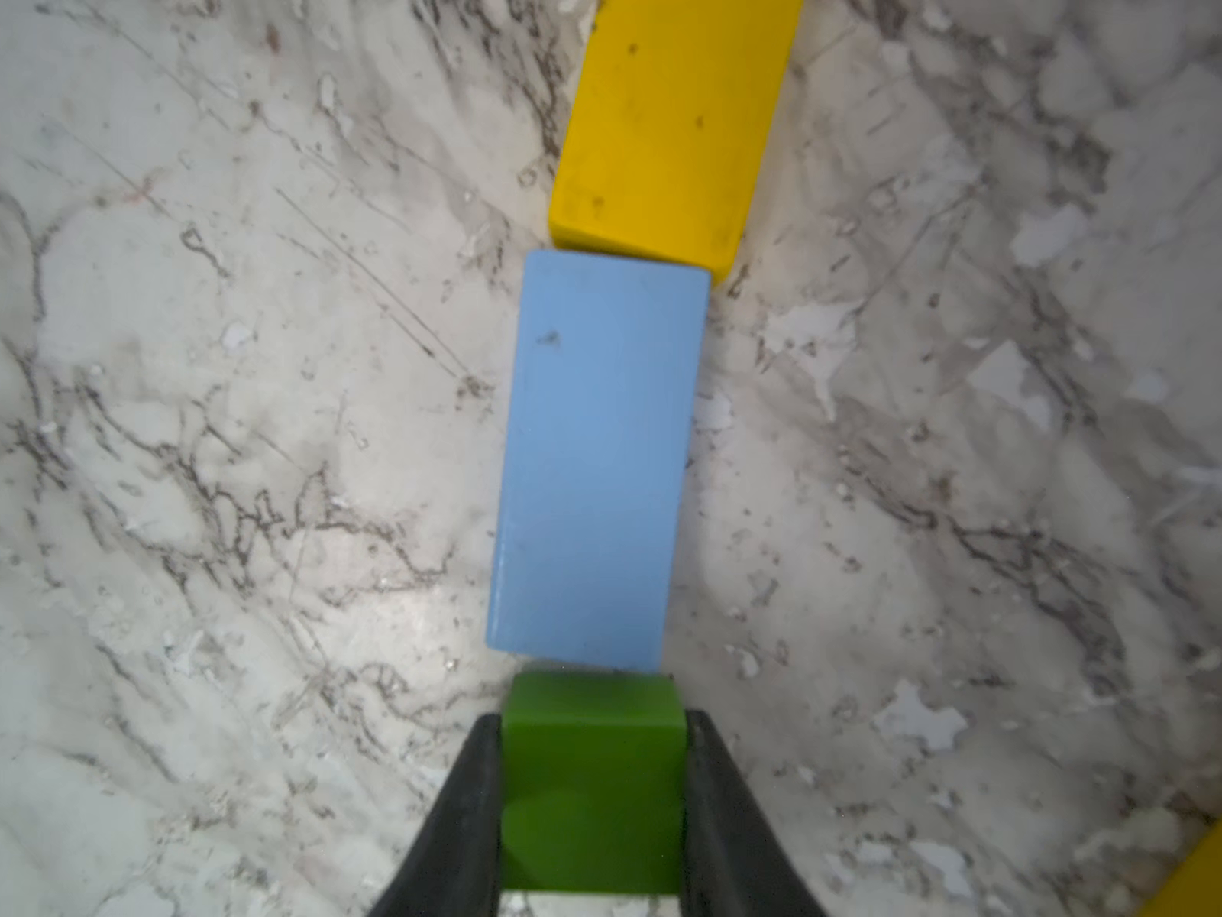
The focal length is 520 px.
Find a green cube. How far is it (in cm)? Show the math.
Location: (593, 730)
Edge pixels: (503, 780), (683, 786)
Span in pixels = √((683 − 503)² + (786 − 780)²) = 180 px
Real span ≈ 2.9 cm
Depth = focal length × real span ÷ span in pixels = 520 × 2.9 ÷ 180 = 8.4 cm
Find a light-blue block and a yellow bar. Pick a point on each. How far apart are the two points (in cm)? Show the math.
Light-blue block: pixel (608, 351), depth ≈ 8.0 cm
Yellow bar: pixel (684, 62), depth ≈ 7.6 cm
Difference in the image plane ≈ 4.1 cm
Depth difference = 8.0 − 7.6 = 0.4 cm
Distance = √(difference in the image plane² + depth difference²) = √(4.1² + 0.4²) = 4.1 cm
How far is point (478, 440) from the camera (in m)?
0.097
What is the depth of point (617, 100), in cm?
7.8
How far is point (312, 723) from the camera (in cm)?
10.3
